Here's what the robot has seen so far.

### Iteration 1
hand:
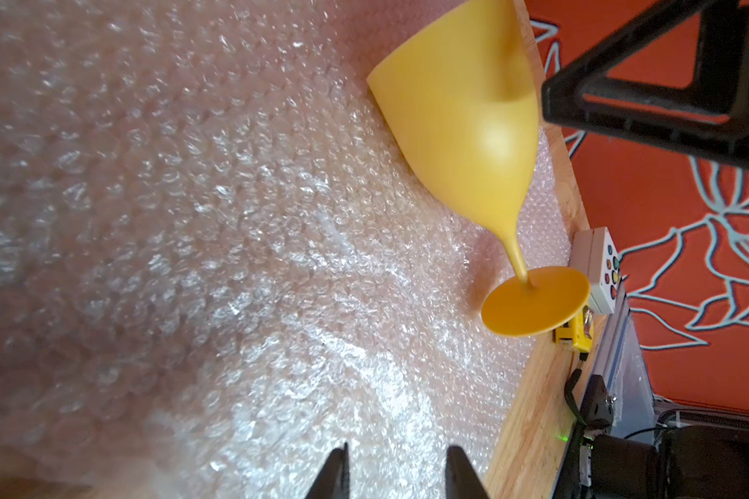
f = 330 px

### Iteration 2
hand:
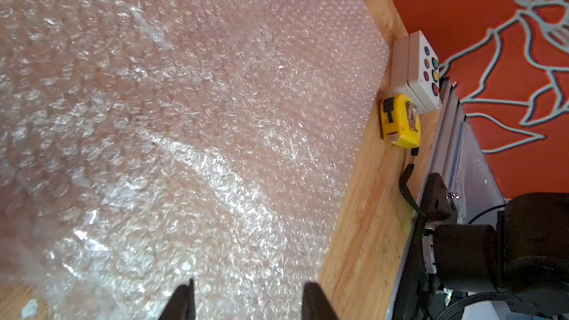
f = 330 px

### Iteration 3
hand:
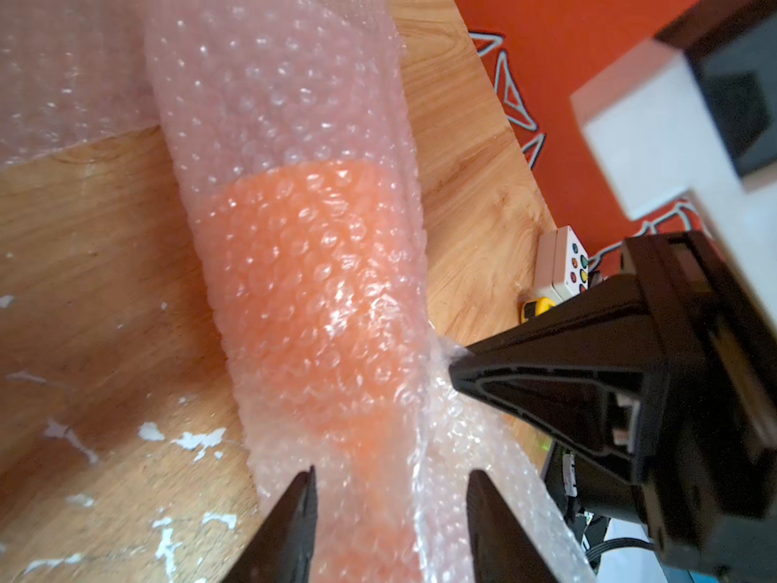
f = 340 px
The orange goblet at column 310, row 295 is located 68 millimetres from the end effector's fingertips.
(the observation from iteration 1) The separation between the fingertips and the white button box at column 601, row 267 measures 359 millimetres.
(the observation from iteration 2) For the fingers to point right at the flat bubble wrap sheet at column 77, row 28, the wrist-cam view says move up.
